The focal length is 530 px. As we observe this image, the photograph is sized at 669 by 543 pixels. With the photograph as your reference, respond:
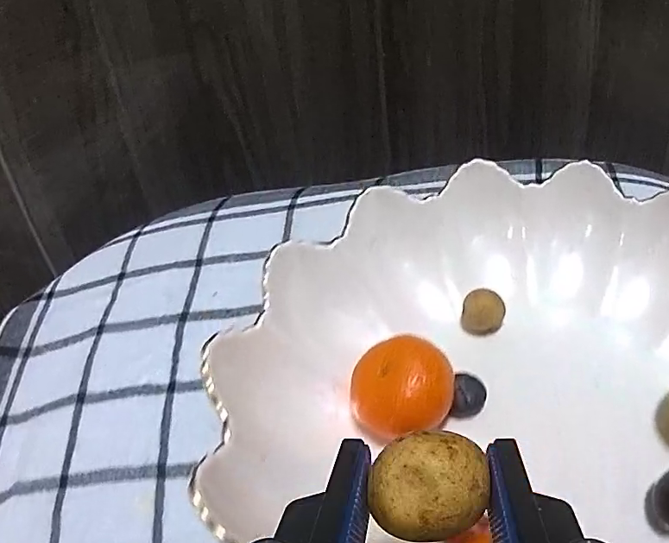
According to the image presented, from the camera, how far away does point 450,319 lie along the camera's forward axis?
273 millimetres

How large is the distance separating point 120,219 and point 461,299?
0.34m

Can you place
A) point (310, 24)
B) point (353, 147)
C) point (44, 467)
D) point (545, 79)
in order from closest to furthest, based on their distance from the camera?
1. point (44, 467)
2. point (545, 79)
3. point (310, 24)
4. point (353, 147)

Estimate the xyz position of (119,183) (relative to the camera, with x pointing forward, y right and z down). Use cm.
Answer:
(45.3, -19.7, -8.2)

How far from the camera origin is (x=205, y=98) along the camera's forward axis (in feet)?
1.58

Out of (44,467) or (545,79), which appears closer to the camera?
(44,467)

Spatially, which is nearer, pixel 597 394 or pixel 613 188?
pixel 597 394

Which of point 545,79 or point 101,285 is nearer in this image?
point 101,285

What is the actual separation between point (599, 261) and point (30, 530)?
337 millimetres

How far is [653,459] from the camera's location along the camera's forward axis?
7.64 inches

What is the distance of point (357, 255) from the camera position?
0.27 metres

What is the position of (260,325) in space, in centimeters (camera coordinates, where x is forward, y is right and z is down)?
(23.0, -3.3, 2.3)

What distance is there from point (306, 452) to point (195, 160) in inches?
14.32

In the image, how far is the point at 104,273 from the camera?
1.214 ft

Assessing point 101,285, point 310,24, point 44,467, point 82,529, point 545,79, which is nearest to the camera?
point 82,529

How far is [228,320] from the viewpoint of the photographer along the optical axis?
31.4 centimetres

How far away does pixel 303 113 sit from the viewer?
576mm

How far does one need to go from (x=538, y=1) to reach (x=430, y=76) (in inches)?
6.76

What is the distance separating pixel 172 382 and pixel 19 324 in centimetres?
15.3

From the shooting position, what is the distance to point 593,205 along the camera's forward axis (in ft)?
0.88

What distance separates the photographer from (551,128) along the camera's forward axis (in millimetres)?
498

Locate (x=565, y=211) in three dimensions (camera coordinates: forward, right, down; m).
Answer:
(0.273, 0.126, -0.035)

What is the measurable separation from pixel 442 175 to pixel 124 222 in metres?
0.29
